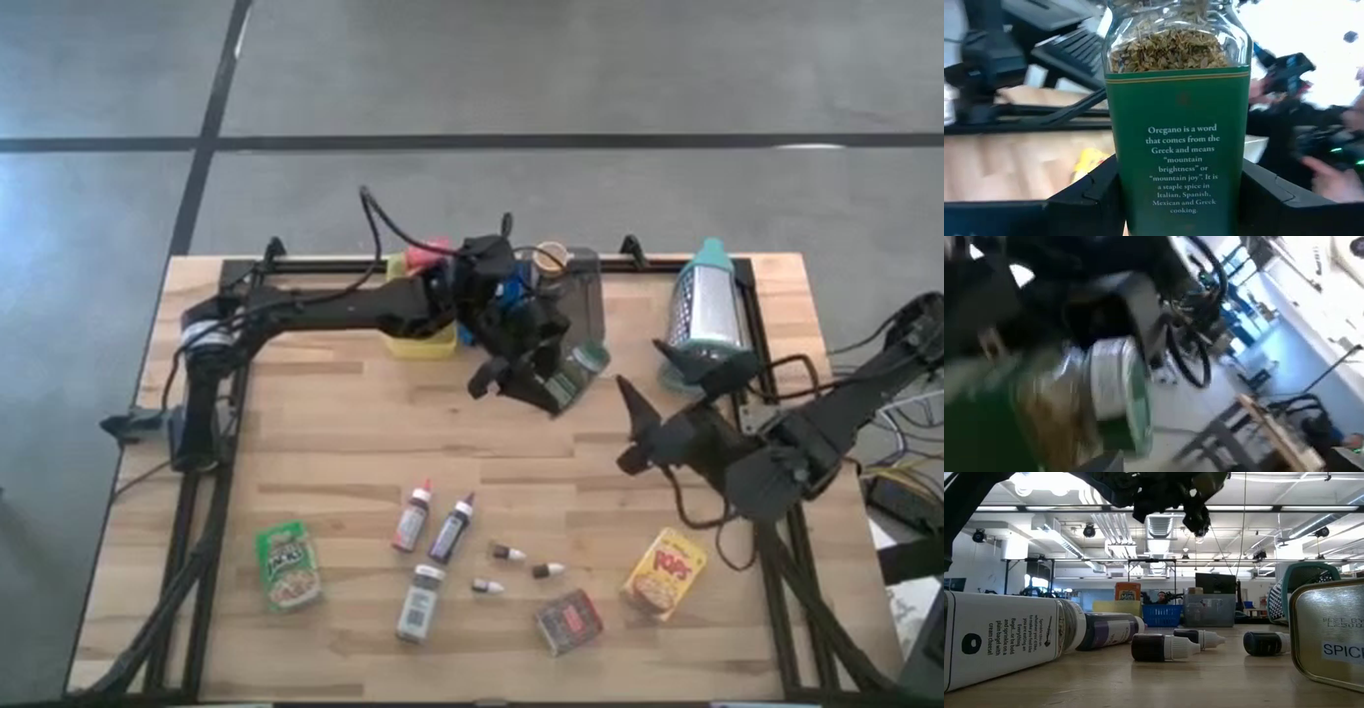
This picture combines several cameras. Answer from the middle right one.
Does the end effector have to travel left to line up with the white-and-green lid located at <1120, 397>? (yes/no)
Yes.

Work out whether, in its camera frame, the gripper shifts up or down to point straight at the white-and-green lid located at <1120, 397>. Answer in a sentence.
In the wrist camera frame, the gripper points at the white-and-green lid located at <1120, 397> by going up.

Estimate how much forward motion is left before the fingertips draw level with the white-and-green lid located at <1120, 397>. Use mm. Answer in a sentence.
In the pointing direction, the distance still to close between the jaws and the white-and-green lid located at <1120, 397> is 20 mm.

